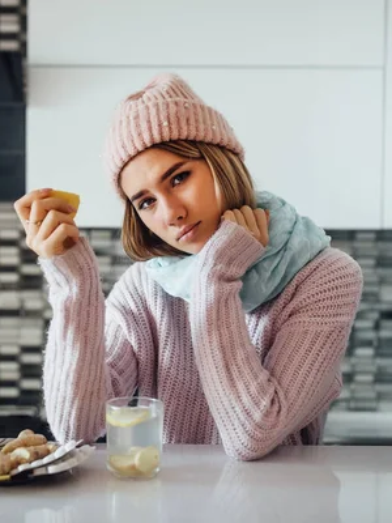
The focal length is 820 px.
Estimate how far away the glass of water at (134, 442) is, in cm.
112.5
